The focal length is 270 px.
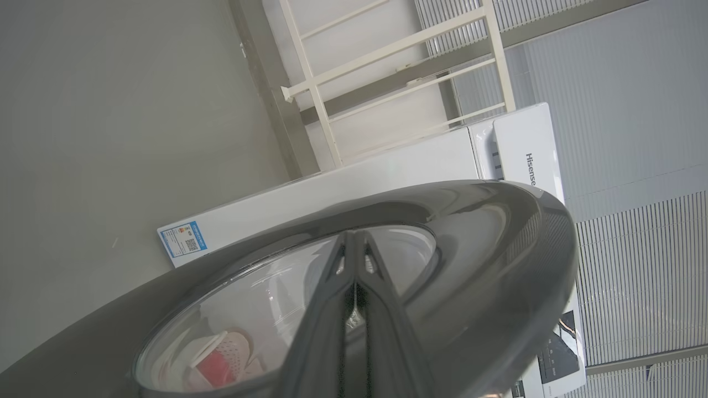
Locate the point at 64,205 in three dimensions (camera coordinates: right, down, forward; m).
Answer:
(-0.518, 0.022, 0.466)

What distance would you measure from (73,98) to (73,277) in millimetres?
346

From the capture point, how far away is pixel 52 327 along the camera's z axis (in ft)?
1.321

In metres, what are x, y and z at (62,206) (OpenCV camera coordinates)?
(-0.517, 0.024, 0.463)

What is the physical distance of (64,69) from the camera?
49.7 centimetres

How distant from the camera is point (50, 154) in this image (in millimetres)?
456

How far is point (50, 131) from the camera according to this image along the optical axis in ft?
1.512

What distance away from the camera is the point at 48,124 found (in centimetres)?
46.0

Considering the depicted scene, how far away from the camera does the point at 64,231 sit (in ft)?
1.504

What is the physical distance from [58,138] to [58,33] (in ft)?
0.706

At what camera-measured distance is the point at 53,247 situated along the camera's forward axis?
1.436ft

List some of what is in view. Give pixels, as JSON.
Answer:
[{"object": "washing machine door", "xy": [498, 232]}]

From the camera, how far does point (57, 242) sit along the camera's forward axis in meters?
0.445
